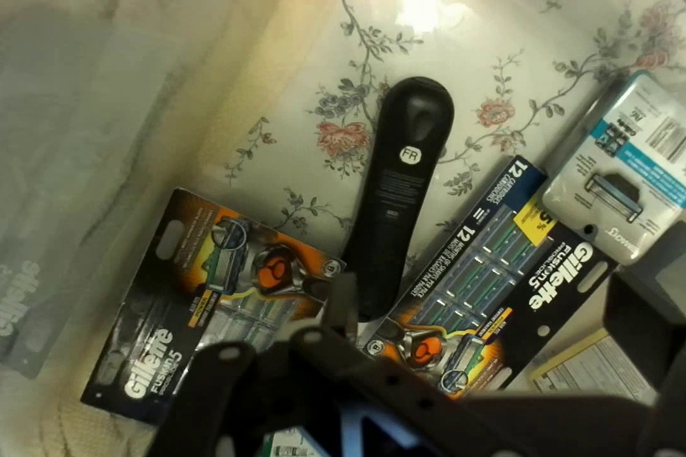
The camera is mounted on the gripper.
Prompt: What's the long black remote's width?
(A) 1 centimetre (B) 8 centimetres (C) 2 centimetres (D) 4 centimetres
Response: D

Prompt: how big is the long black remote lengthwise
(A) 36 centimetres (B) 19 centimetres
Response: B

